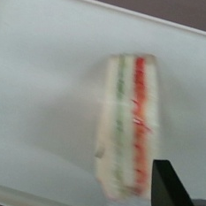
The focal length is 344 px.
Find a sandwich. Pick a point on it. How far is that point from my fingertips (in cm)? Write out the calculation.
Where the fingertips would meet: pixel (53, 163), depth: about 16.3 cm
Sandwich: pixel (128, 126), depth: about 34.5 cm
Ahead = object depth - fingertip depth = 34.5 - 16.3 = 18.2 cm
Right of the fingertips: about 6.2 cm
Down from the fingertips: about 2.0 cm
Total distance = sqrt(ahead^2 + right^2 + down^2) = sqrt(18.2^2 + 6.2^2 + 2.0^2) = 19.3 cm
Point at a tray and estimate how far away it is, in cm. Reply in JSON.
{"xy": [32, 76], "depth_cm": 38.7}
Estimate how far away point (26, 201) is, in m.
0.417
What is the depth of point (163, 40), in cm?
36.8
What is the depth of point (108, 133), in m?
0.358
